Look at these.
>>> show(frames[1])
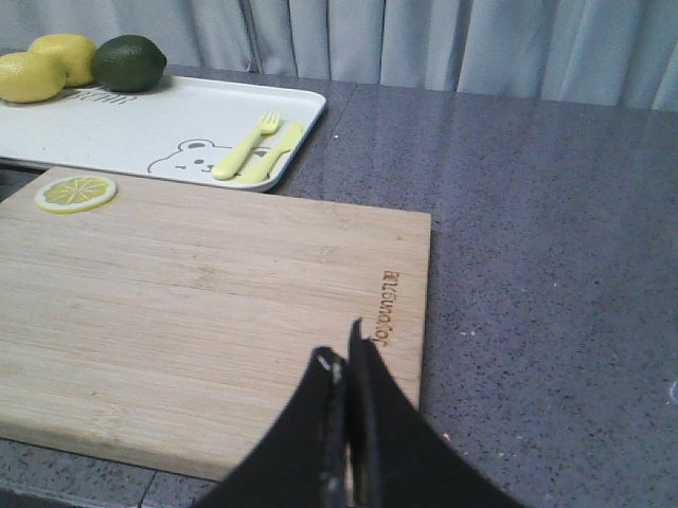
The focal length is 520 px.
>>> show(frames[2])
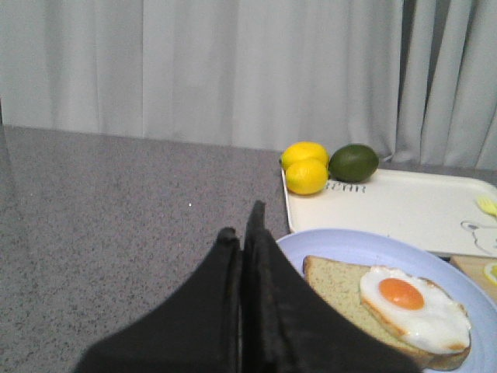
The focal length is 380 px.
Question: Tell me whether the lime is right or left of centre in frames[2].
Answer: right

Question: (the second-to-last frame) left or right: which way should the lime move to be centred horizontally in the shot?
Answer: right

